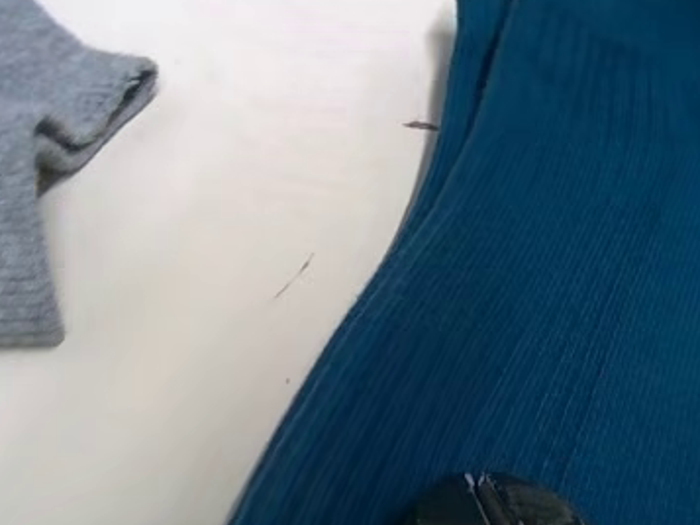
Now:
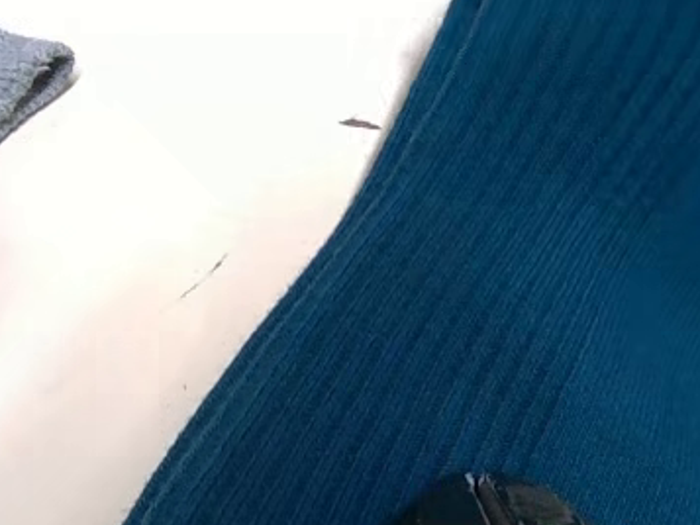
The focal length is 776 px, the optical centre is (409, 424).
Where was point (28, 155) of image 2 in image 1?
[121, 166]
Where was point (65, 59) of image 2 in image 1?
[150, 73]
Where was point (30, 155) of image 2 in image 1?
[123, 166]
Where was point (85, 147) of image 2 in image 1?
[173, 157]
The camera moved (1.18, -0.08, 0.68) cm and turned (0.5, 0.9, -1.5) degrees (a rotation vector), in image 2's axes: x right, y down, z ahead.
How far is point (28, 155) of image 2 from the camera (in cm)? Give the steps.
Match in image 1: (121, 166)
Lens distortion: small
Without the rotation = (121, 166) rotated by (-0.5, -0.9, 1.5) degrees = (115, 164)
Shift in x = 115 − 28 = 87 px
Pixels from centre = 115 − 409 = -294 px
Depth = (focal length × move right − pixels from centre × move ahead) ÷ shift = (776 × 1.18 − (-294) × 0.68) ÷ 87 = (915.68 − (-199.92)) ÷ 87 = 1115.6 ÷ 87 = 12.8 cm
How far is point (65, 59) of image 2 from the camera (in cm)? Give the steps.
Match in image 1: (150, 73)
Lens distortion: small
Without the rotation = (150, 73) rotated by (-0.5, -0.9, 1.5) degrees = (147, 72)
Shift in x = 147 − 65 = 82 px
Pixels from centre = 147 − 409 = -262 px
Depth = (focal length × move right − pixels from centre × move ahead) ÷ shift = (776 × 1.18 − (-262) × 0.68) ÷ 82 = (915.68 − (-178.16)) ÷ 82 = 1093.84 ÷ 82 = 13.3 cm
